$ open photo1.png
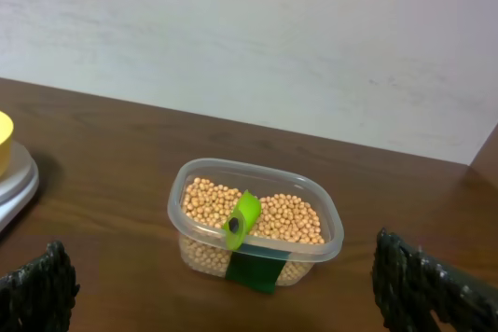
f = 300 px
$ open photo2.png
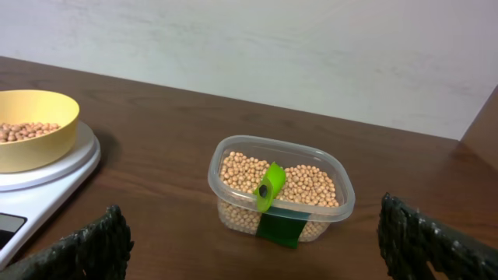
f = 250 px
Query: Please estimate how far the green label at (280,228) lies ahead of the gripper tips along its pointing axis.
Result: Approximately 5.2 inches.
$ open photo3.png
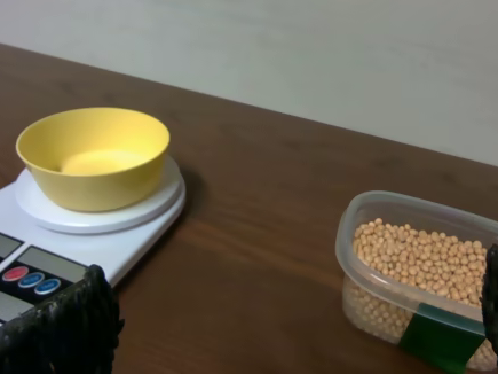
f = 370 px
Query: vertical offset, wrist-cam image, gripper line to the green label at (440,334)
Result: Moving 4.9 inches down aligns it.
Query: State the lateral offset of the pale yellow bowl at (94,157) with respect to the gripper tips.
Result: Approximately 7.5 inches left.
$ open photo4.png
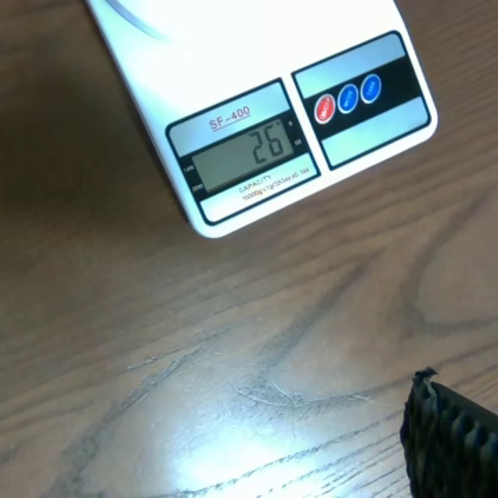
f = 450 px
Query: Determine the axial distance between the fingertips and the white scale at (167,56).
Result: About 6.9 inches, forward only.
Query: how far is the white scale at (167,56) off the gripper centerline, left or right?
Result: Around 0.6 inches left.
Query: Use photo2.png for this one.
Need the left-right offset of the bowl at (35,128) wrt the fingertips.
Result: Something like 10.2 inches left.
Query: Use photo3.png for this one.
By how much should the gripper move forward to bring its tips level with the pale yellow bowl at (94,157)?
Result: Around 10.2 inches to go.
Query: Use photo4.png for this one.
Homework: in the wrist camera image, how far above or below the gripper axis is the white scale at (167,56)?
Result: Offset is 2.4 inches up.
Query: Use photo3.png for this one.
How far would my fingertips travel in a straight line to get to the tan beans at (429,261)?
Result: It's 9.1 inches.
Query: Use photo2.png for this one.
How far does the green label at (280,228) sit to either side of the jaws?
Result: My estimate is 1.4 inches right.
